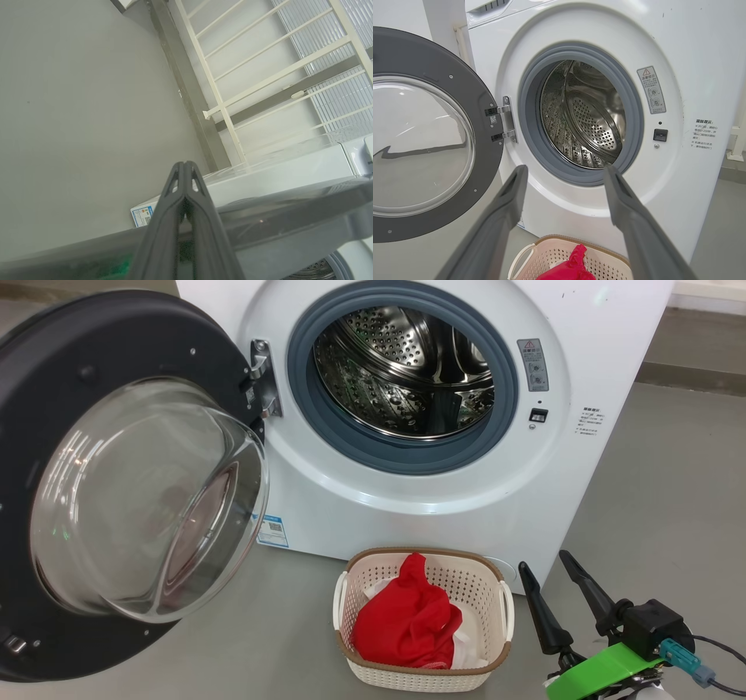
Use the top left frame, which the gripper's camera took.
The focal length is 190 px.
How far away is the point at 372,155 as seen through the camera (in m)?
0.37

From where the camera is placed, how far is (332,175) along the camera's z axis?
0.39m

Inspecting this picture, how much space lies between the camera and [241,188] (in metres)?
0.47

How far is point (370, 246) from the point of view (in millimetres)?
366

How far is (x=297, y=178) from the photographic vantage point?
42.8 centimetres

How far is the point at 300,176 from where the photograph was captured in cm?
42.5

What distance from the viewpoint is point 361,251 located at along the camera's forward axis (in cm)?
37.2

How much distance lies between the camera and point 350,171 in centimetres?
38.1

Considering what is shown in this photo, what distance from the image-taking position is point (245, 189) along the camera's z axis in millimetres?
467
